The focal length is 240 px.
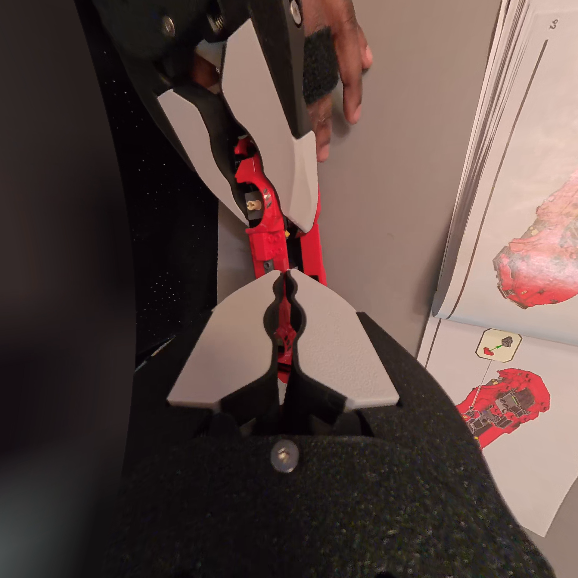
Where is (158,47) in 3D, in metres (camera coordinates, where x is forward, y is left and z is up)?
(0.104, 0.056, 0.104)

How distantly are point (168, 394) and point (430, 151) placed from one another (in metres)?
0.195

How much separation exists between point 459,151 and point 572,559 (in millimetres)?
348

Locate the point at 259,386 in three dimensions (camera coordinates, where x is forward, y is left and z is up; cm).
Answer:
(6.8, 0.8, -2.8)

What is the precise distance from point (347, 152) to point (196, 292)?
0.221 m

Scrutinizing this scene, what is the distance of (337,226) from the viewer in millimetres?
192

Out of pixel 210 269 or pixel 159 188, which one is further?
pixel 210 269

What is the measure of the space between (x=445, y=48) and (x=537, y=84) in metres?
0.053

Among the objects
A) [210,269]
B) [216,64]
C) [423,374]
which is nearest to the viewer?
[423,374]

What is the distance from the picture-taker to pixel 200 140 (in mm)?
132

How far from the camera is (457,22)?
137mm

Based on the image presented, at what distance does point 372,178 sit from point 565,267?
0.124 m

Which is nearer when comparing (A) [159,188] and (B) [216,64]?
(B) [216,64]

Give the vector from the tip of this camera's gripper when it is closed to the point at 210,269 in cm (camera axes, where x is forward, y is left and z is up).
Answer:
(13.9, 9.0, 1.4)

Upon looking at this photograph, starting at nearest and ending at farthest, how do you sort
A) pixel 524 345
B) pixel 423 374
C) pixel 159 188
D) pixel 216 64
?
pixel 423 374, pixel 216 64, pixel 524 345, pixel 159 188

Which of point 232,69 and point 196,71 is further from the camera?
point 196,71

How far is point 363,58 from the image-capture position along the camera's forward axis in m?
0.148

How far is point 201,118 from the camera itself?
122mm

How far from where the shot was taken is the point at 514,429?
191 mm

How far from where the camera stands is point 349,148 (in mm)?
173

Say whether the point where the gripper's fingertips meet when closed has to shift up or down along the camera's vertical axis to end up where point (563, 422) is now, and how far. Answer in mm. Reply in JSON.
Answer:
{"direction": "down", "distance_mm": 106}

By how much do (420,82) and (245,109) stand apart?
11.9 centimetres

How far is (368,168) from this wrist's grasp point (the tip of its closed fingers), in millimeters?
101

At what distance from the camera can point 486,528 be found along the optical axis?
0.042 metres

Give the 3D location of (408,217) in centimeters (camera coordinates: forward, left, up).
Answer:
(17.4, -8.5, 5.1)

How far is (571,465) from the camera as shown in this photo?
0.605 ft

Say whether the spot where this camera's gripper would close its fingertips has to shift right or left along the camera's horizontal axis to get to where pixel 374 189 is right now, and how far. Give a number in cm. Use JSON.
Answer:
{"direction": "right", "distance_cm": 6.3}
